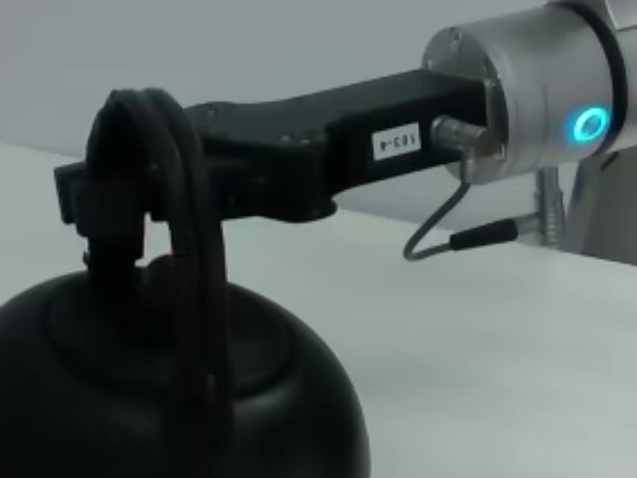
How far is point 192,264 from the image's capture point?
36.1cm

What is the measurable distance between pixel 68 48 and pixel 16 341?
495 millimetres

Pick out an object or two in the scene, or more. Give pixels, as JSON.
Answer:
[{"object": "hoop", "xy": [190, 253]}]

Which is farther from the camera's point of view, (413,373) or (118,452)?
(413,373)

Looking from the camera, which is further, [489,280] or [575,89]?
[489,280]

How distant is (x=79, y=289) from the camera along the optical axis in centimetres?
40.6

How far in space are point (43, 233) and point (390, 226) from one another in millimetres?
211

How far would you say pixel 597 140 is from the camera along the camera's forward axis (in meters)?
0.480

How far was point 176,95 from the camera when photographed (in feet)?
2.805

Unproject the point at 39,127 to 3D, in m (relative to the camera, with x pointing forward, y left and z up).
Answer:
(0.876, 0.180, 0.072)

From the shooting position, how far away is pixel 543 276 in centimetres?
78.0

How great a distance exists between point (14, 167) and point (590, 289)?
0.349 m

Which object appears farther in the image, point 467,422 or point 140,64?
point 140,64

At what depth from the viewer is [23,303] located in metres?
0.409

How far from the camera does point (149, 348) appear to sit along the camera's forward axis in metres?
0.383

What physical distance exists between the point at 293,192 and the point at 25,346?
0.346 ft

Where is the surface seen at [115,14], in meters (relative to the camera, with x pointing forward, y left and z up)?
(0.843, 0.125, 0.139)

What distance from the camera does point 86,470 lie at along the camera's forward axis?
361mm
